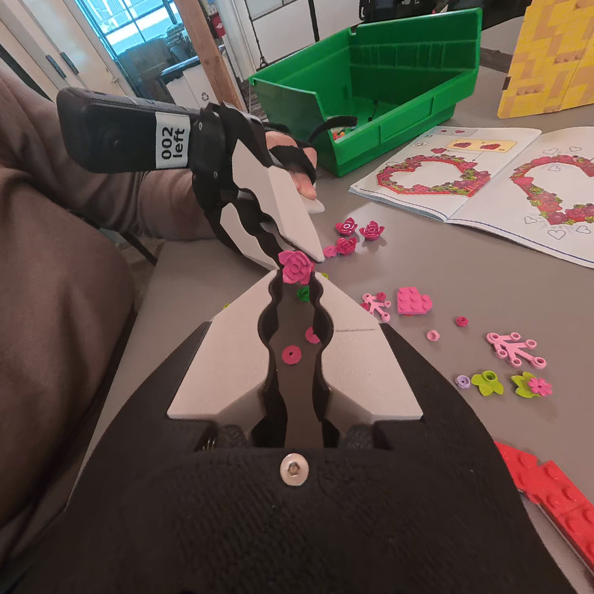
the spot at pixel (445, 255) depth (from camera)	21.6 cm
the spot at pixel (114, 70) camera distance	299.3 cm
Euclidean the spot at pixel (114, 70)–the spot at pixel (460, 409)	459.7 cm
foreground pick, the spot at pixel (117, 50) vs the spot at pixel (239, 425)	the spot at pixel (239, 425)
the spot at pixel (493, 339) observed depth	16.0 cm
